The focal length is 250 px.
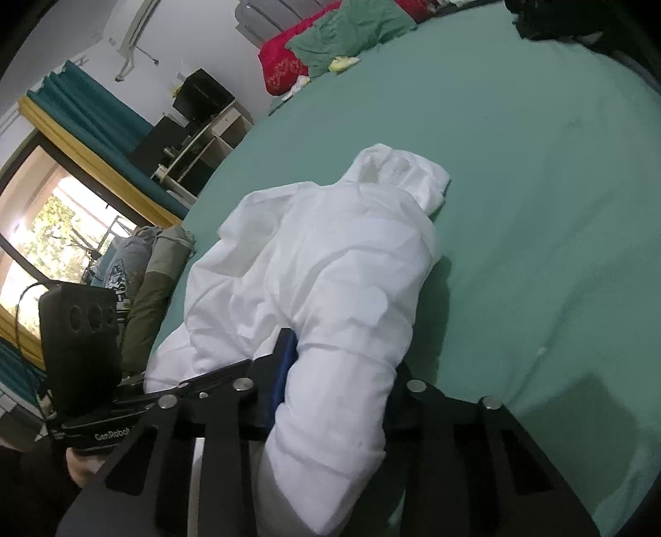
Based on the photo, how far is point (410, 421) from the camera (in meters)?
0.07

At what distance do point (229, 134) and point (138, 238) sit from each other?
1.64 metres

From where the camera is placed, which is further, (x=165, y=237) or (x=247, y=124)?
(x=247, y=124)

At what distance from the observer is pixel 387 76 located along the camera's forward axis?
355mm

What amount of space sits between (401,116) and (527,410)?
276 mm

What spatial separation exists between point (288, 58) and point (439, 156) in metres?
1.37

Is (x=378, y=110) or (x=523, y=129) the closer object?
(x=523, y=129)

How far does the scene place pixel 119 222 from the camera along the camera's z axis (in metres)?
2.24

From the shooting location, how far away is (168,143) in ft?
4.72

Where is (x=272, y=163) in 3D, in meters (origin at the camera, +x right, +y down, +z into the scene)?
(-0.112, -0.214, 0.453)

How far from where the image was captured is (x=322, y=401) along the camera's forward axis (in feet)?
0.22

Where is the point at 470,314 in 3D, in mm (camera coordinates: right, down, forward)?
(62, 18, 100)

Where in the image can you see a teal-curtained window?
(45, 231)

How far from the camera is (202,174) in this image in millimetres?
1740

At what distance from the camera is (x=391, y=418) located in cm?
6.8

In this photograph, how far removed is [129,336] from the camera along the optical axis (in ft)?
1.15

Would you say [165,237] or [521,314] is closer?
[521,314]

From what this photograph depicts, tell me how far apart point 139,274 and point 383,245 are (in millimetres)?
518
